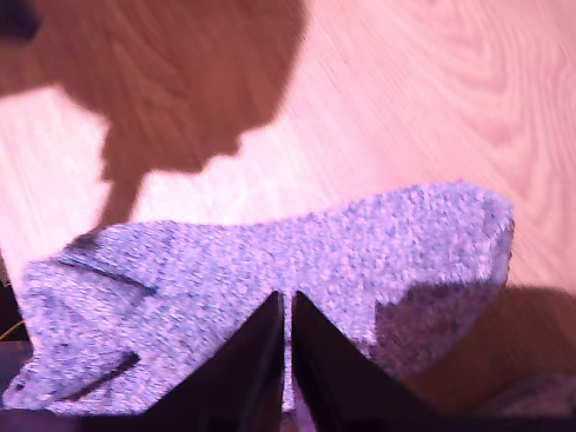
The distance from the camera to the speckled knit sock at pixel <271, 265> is 26.9 centimetres.
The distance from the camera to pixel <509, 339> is 27.5 centimetres.
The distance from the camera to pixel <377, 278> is 25.7 centimetres.
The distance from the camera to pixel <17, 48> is 30.8 centimetres.
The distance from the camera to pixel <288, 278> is 26.7 centimetres.
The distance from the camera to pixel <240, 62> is 30.0 centimetres.
